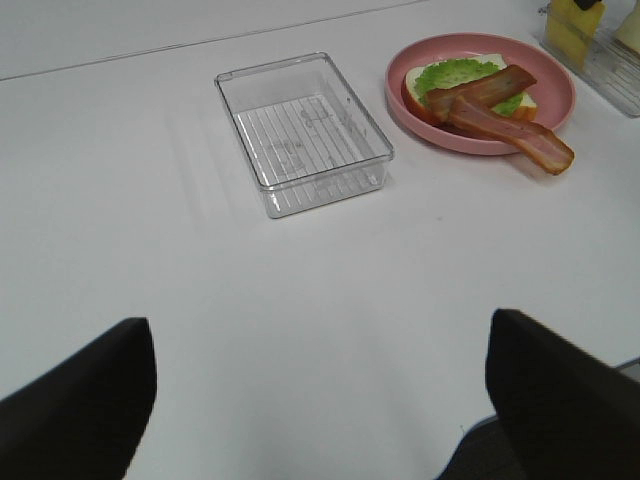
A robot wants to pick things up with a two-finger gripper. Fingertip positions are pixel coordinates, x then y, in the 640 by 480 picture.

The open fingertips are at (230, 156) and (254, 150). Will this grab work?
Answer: Yes

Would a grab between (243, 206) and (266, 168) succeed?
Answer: Yes

